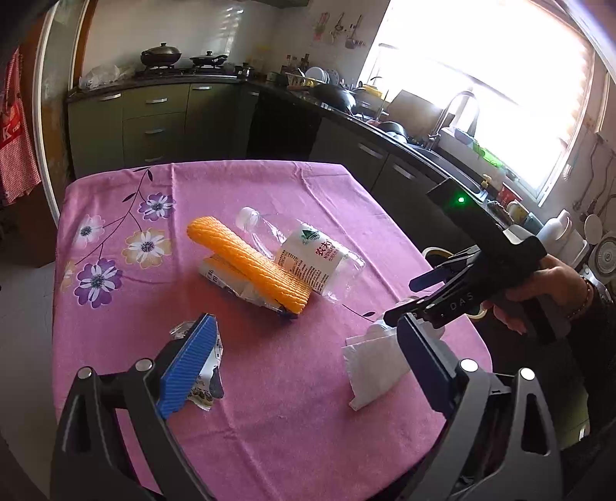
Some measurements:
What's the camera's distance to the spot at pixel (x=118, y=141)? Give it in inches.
Roughly 41.2 in.
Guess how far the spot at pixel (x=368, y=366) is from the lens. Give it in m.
Looks like 0.214 m.
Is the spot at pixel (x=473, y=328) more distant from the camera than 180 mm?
yep
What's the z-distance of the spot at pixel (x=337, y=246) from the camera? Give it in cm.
Roughly 26.2 cm.
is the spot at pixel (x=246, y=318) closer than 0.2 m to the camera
nope
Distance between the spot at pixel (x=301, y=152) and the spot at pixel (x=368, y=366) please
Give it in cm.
Somewhere around 115.7 cm.
